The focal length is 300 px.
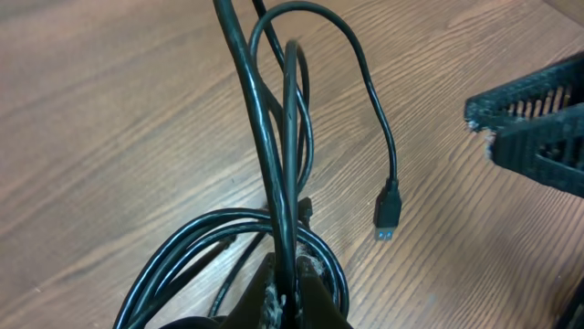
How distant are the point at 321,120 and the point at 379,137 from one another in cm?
8.1

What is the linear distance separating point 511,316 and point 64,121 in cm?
55.6

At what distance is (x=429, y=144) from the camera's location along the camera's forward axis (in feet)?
1.328

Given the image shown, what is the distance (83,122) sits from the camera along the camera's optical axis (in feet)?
1.165

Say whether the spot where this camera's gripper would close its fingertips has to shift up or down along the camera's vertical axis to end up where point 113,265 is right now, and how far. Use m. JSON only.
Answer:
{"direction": "down", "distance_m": 0.066}

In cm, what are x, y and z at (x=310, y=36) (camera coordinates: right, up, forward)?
(2.8, 20.5, 47.1)

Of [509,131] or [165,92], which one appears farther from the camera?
[165,92]

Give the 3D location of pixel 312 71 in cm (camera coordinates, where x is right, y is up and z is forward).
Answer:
(2.9, 13.7, 43.8)

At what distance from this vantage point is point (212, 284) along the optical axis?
11.61 inches

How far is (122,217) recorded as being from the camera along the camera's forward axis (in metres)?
0.312

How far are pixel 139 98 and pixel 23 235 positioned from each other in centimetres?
19.2

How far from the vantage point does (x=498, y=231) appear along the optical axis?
14.19 inches

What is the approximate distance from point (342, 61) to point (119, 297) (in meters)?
0.412

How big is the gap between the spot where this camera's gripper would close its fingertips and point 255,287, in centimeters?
2.7

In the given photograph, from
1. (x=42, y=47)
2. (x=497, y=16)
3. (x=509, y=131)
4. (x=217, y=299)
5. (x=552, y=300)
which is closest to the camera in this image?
(x=509, y=131)

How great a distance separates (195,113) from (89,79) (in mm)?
148

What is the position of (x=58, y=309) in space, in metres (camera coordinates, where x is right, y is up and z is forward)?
(-0.215, -0.132, 0.270)

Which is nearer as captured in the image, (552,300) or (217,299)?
(217,299)

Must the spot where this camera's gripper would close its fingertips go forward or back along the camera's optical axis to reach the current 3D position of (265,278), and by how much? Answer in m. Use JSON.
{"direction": "back", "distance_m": 0.021}

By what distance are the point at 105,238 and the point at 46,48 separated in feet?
0.946

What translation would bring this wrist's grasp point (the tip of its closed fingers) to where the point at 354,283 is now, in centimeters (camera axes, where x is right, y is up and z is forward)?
(6.6, -9.2, 21.7)

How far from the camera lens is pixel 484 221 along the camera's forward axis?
364 millimetres

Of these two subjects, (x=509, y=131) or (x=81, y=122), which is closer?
(x=509, y=131)

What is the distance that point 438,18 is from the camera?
53.4cm

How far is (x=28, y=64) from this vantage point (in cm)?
38.2

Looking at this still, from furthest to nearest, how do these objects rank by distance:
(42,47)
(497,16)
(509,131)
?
(497,16)
(42,47)
(509,131)

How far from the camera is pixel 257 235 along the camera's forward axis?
322mm
